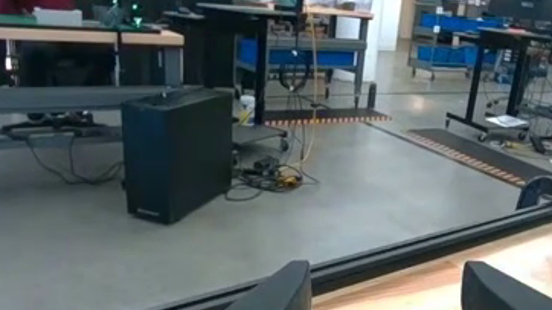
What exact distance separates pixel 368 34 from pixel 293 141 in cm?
213.8

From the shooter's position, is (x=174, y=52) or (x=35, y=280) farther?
(x=174, y=52)

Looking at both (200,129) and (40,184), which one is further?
(40,184)

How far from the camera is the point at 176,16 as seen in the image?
3.273 m

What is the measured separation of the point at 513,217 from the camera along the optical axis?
560mm

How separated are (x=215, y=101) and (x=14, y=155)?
1471mm

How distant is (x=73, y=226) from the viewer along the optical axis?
7.921 ft

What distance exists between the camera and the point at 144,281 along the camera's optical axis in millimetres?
1975

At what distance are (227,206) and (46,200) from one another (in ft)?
2.979

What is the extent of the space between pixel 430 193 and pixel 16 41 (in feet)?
7.887

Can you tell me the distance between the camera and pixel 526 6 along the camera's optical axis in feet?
13.531

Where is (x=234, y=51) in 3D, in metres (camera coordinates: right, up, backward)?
(-0.282, 0.734, -3.678)

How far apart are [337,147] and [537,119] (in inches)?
86.42

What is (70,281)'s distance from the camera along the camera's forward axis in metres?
1.956

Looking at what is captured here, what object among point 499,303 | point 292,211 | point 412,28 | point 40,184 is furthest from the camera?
point 412,28

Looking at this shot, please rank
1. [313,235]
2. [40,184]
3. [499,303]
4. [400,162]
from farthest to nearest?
1. [400,162]
2. [40,184]
3. [313,235]
4. [499,303]

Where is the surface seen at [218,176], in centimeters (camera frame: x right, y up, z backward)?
(-30.6, -12.4, -281.7)

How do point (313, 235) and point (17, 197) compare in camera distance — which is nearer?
point (313, 235)

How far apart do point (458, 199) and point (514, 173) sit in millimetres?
841

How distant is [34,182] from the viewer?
2.917 metres

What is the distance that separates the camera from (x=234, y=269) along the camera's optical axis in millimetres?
2078

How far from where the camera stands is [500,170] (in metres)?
3.536

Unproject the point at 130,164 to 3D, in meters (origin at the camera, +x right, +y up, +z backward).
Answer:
(-0.673, -0.049, -2.440)
